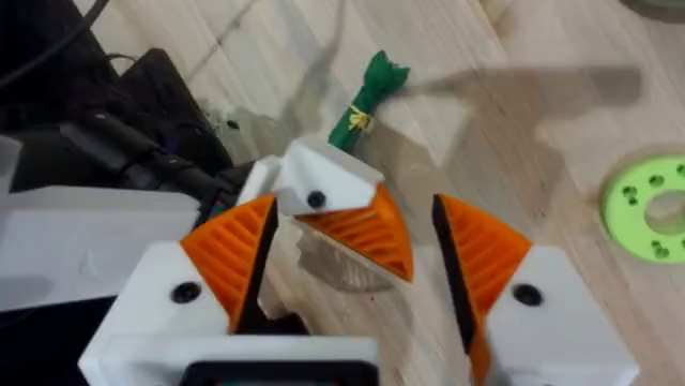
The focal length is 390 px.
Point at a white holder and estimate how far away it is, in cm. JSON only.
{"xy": [319, 177], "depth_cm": 20.2}
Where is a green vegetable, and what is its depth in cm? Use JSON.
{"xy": [364, 100], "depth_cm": 35.0}
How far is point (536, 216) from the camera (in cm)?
35.2
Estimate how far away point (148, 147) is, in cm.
24.9
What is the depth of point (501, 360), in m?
0.098
